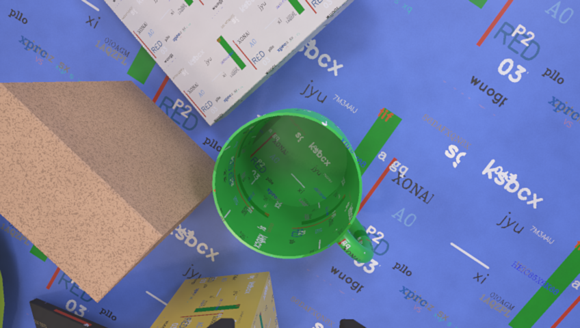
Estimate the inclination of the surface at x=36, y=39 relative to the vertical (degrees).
90°.

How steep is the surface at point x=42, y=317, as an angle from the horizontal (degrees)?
32°.

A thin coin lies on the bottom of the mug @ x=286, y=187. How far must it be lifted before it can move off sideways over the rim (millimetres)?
86 mm.

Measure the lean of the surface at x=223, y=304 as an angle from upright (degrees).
0°.

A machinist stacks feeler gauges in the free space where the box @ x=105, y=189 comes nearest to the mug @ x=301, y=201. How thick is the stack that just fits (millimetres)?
14 mm.

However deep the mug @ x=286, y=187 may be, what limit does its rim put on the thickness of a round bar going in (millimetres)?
80 mm.

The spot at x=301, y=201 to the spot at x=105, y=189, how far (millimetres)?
159 mm.

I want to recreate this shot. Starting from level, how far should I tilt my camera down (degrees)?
78°.

